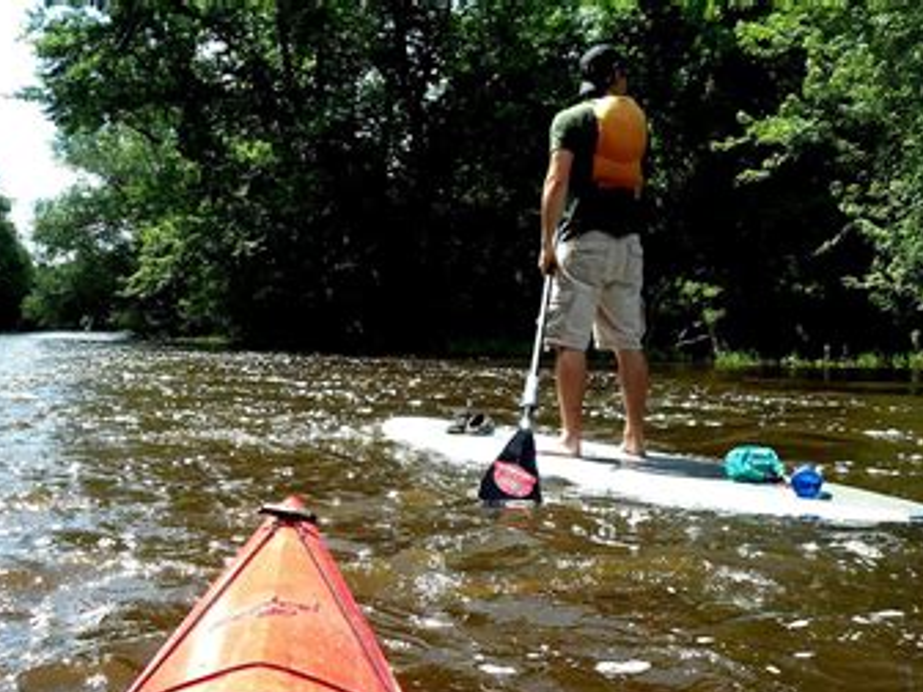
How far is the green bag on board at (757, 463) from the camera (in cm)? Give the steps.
Endpoints: (722, 461), (785, 467)
Real span ≈ 35.4 cm
Span in the image = √((785 − 722)² + (467 − 461)²) = 63 px
Focal length ≈ 1030 px
Depth = focal length × real span ÷ span in the image = 1030 × 35.4 ÷ 63 = 578.8 cm
